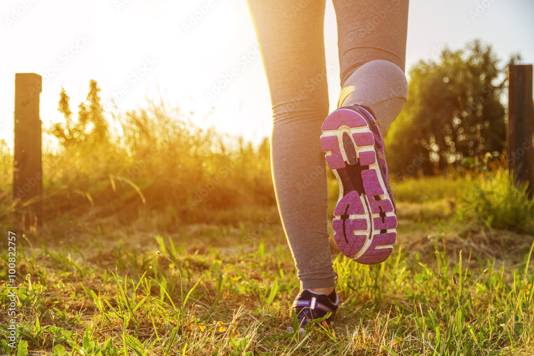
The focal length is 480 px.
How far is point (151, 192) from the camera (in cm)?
350.7
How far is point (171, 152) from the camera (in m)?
3.759
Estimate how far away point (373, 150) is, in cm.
130.3
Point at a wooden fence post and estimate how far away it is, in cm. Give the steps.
Position in the image: (28, 149)
Edges: (26, 73), (28, 229)
Size in the image = sqrt((28 - 26)^2 + (229 - 73)^2) = 156 px
Actual size: about 86.2 cm
Distance = focal length * actual size / size in the image = 480 * 86.2 / 156 = 265.2 cm
